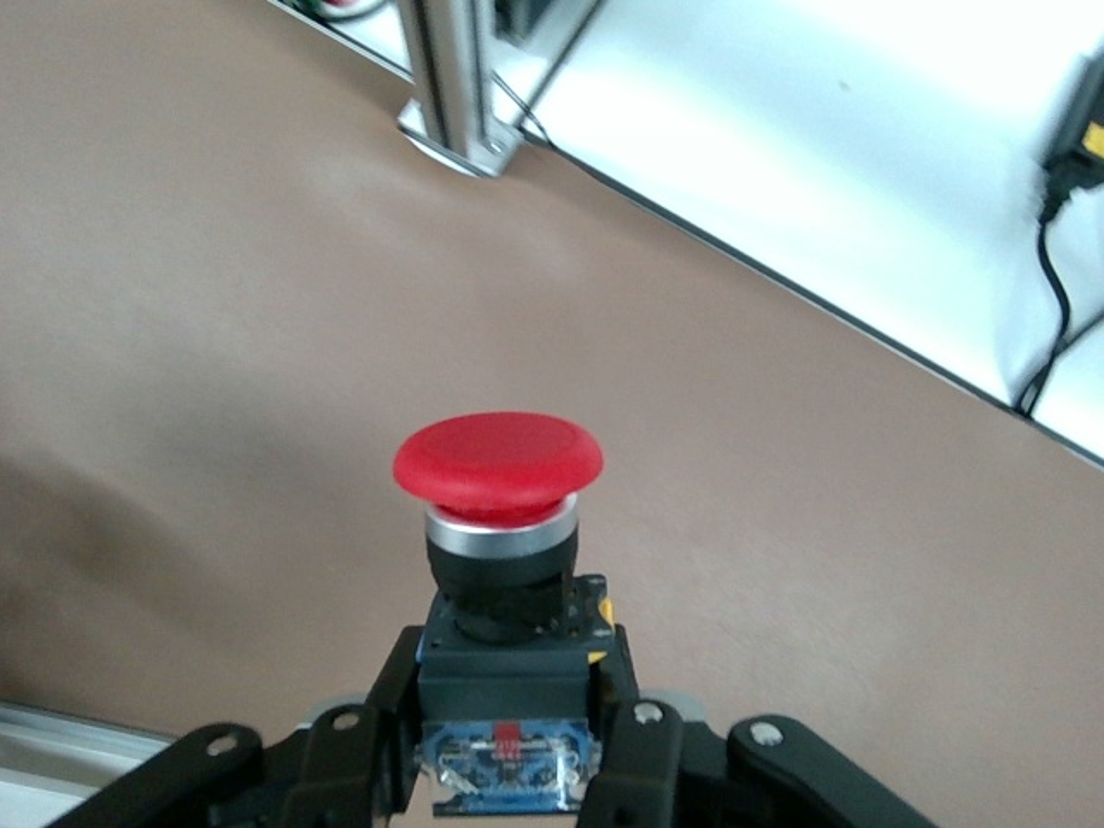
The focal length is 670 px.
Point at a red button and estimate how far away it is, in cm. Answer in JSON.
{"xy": [495, 466], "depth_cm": 12.4}
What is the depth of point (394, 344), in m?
0.461
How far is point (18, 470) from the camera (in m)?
0.436
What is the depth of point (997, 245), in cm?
50.0
